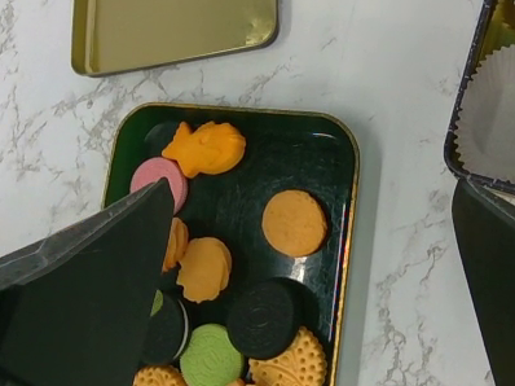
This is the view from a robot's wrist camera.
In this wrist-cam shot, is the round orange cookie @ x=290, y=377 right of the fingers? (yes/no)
no
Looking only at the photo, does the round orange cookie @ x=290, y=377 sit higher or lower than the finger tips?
lower
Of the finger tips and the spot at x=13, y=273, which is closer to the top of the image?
the finger tips
